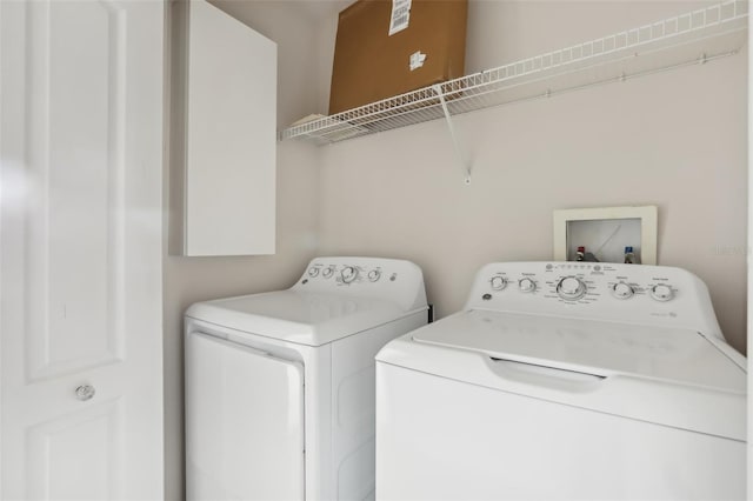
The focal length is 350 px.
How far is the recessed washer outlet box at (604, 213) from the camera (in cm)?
120.6
